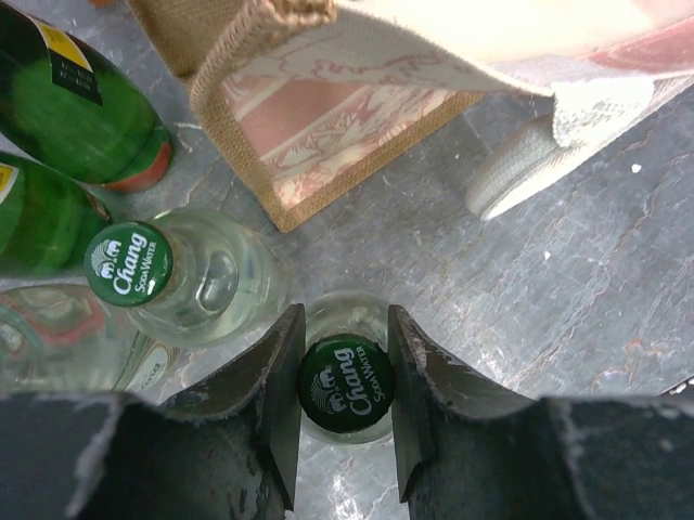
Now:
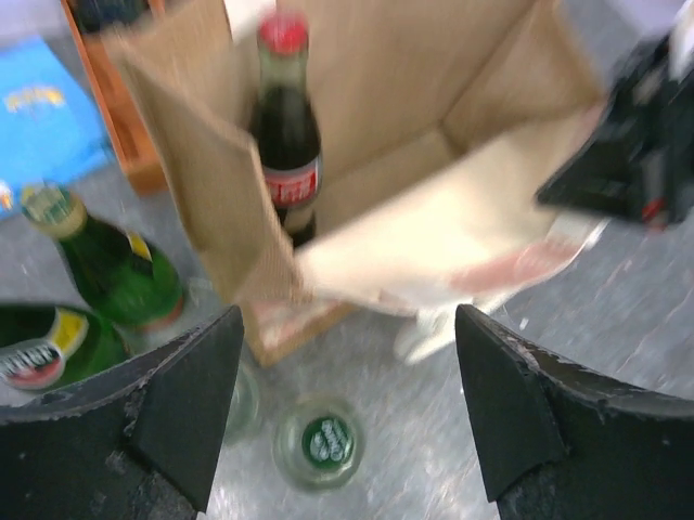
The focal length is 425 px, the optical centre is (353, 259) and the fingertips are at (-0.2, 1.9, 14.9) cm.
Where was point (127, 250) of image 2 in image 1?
[38, 47]
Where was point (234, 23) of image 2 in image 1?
out of view
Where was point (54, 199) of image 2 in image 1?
out of view
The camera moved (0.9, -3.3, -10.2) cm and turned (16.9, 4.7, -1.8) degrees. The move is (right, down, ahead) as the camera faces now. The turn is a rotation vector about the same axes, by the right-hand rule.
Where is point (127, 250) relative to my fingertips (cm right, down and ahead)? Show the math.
Match in image 1: (38, 47)
Lens distortion: small
With the camera's turn undone = (38, 47) rotated by (-16.9, -4.7, 1.8) degrees = (21, 169)
Disparity in x = 21 - 127 = -106 px
Pixels from centre = 21 - 353 = -332 px
Depth = (focal length · move right - pixels from centre · move ahead) / disparity = (425 · 0.9 - (-332) · (-10.2)) / (-106) = (382.5 - 3386.4) / (-106) = -3003.9 / (-106) = 28.3 cm
Right of the camera ≈ -15.2 cm
Down from the camera ≈ -0.6 cm
From the fingertips = (right, down, depth) - fingertips = (-15.2, -0.6, 28.3) - (-0.2, 1.9, 14.9) = (-15.0, -2.5, 13.4) cm
Between the fingers? no
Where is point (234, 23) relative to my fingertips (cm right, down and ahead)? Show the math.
Match in image 1: out of view, so can't triangulate
Depth ≈ 23.1 cm
Right of the camera ≈ -6.6 cm
Down from the camera ≈ -13.0 cm
From the fingertips = (right, down, depth) - fingertips = (-6.6, -13.0, 23.1) - (-0.2, 1.9, 14.9) = (-6.4, -14.9, 8.2) cm
Between the fingers? no
